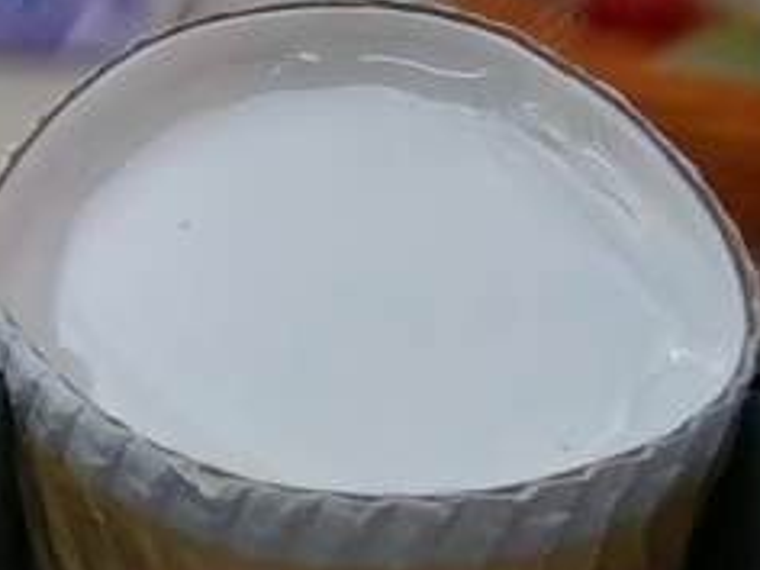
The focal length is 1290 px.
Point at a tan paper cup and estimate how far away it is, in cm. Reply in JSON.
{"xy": [368, 317], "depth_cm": 8.8}
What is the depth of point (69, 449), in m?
0.080
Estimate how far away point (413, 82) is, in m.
0.108
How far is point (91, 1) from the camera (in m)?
0.598
